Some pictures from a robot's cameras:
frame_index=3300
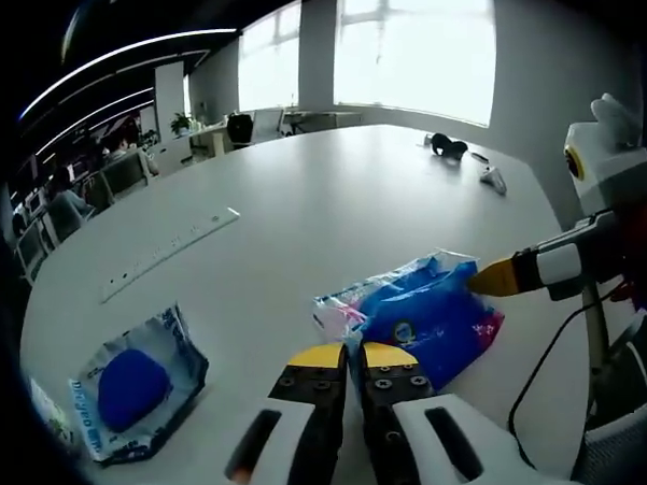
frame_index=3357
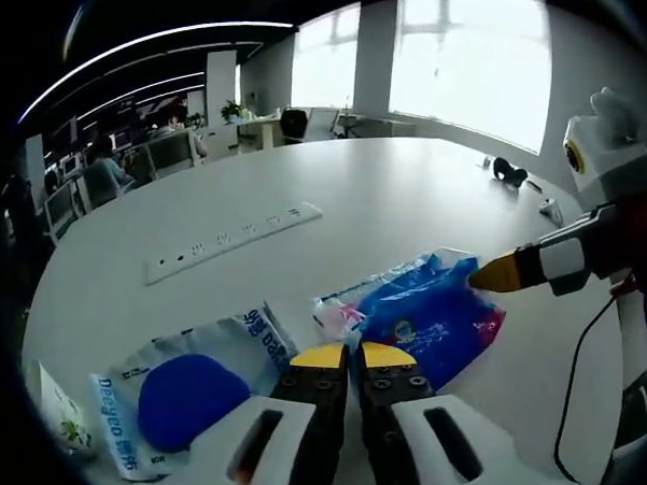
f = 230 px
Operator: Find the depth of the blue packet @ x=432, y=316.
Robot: 138 millimetres.
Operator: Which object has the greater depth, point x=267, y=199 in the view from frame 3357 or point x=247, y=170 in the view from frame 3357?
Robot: Point x=247, y=170 in the view from frame 3357.
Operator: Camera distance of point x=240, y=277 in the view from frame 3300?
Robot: 260 millimetres.
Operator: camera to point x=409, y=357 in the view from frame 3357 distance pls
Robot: 87 millimetres.
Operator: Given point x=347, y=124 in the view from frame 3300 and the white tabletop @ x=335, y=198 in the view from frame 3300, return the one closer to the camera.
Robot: The white tabletop @ x=335, y=198 in the view from frame 3300.
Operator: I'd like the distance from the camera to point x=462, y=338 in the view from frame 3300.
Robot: 122 millimetres.
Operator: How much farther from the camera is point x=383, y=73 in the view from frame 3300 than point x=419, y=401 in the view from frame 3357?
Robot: 1782 millimetres.
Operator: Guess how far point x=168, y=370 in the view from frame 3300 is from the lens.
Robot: 148 millimetres.
